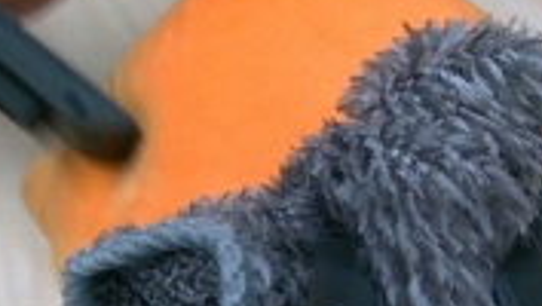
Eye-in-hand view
Give me the range from the camera to point (218, 65). I need it in m.
0.143 m
From this vantage point, how far off is the plush located at (228, 53), in m?
0.144 m
Any idea how far the plush located at (228, 53) is from the cloth located at (442, 163), in m?
0.071 m
Say how far point (470, 148) is from point (427, 270). I need it in m.
0.018 m
